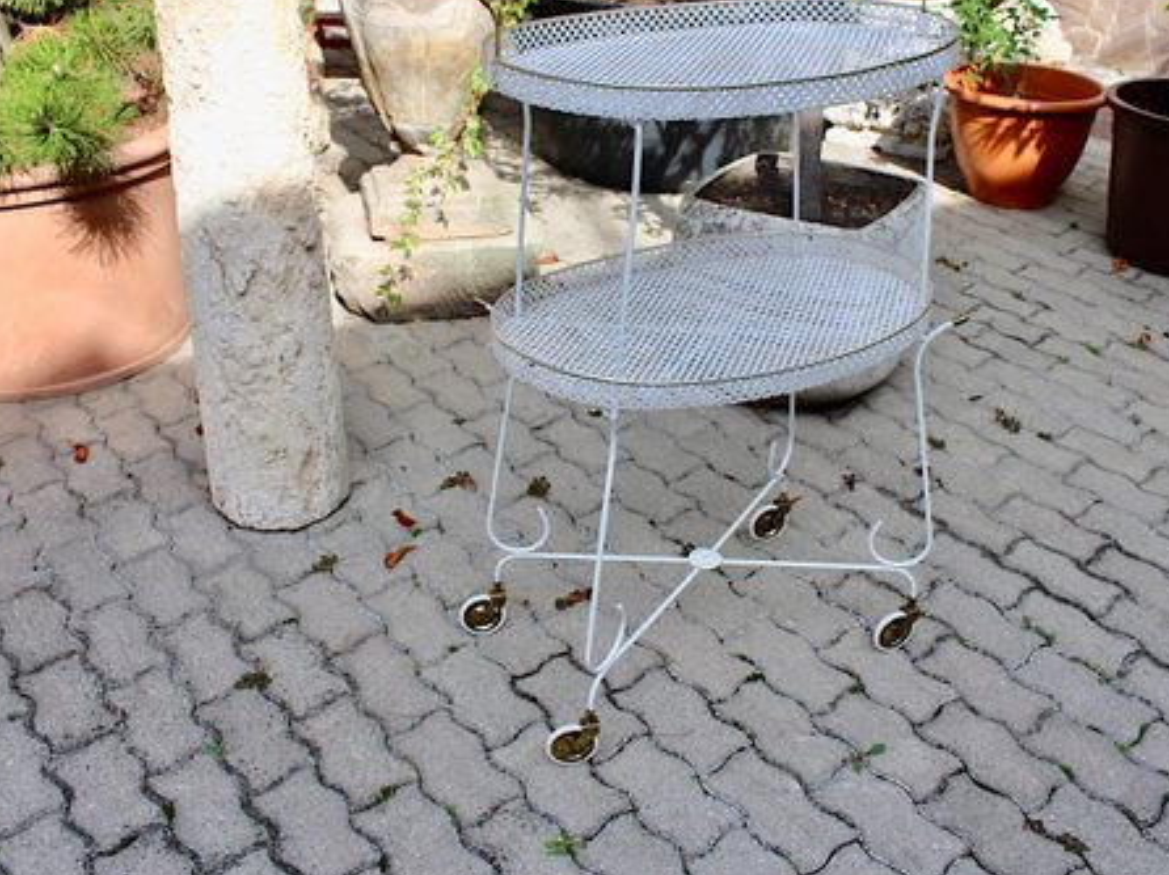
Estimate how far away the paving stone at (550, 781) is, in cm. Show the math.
Edge pixels: (493, 748), (625, 747)
Physical size ≈ 24.7 cm
Size in the image = √((625 - 493)² + (748 - 747)²) = 132 px
Focal length ≈ 1240 px
Distance from the camera = focal length · physical size / size in the image = 1240 · 24.7 / 132 = 232.0 cm
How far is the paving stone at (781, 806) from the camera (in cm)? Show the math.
Edge pixels: (727, 763), (828, 858)
Physical size ≈ 25.6 cm
Size in the image = √((828 - 727)² + (858 - 763)²) = 139 px
Distance from the camera = focal length · physical size / size in the image = 1240 · 25.6 / 139 = 228.4 cm
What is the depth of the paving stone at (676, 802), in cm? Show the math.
Edge pixels: (620, 752), (716, 841)
Physical size ≈ 24.4 cm
Size in the image = √((716 - 620)² + (841 - 752)²) = 131 px
Distance from the camera = focal length · physical size / size in the image = 1240 · 24.4 / 131 = 231.0 cm
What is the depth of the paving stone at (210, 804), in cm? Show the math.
Edge pixels: (183, 762), (227, 860)
Physical size ≈ 19.6 cm
Size in the image = √((227 - 183)² + (860 - 762)²) = 107 px
Distance from the camera = focal length · physical size / size in the image = 1240 · 19.6 / 107 = 227.1 cm
